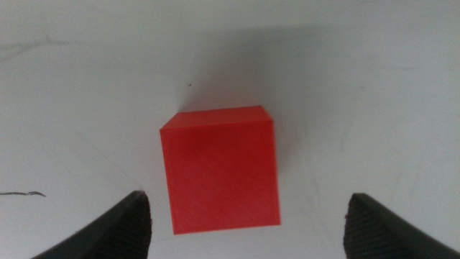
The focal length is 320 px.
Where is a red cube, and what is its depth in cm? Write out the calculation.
Location: (218, 169)
Opposite edges: (166, 174), (276, 164)
Span in the image = √((276 - 166)² + (174 - 164)²) = 110 px
True span ≈ 4.8 cm
Distance = focal length × true span / span in the image = 320 × 4.8 / 110 = 14.0 cm
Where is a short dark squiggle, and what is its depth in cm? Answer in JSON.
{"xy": [17, 193], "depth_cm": 18.7}
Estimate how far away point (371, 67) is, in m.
0.18
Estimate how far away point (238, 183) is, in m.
0.14
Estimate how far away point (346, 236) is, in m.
0.12
